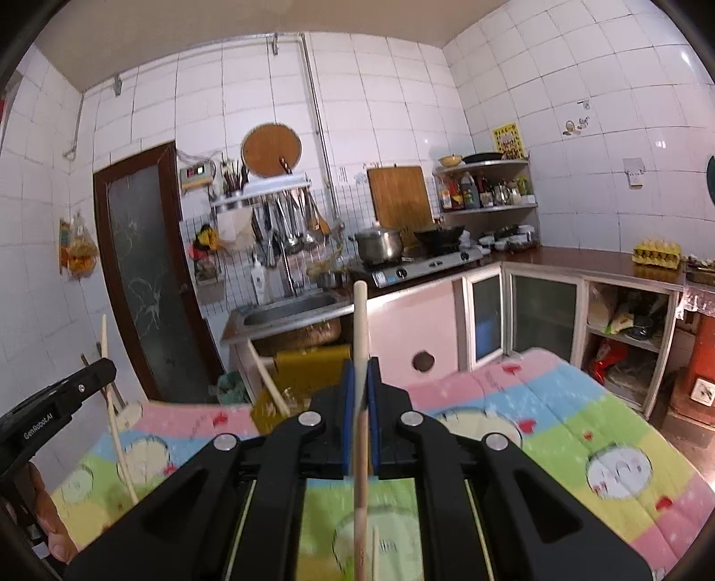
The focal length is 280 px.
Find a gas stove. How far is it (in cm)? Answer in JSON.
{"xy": [429, 264], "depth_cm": 137.2}
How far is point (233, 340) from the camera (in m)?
1.01
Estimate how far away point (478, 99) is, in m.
1.73
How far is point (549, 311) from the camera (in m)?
1.23
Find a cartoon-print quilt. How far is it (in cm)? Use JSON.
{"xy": [559, 402], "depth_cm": 32.1}
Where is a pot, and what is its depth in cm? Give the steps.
Pixel: (378, 244)
Opposite edges: (357, 250), (401, 241)
Span in pixels = sqrt((401 - 357)^2 + (250 - 241)^2) = 45 px
Real span ≈ 23.7 cm
Depth = focal length * real span / span in pixels = 280 * 23.7 / 45 = 147.5 cm
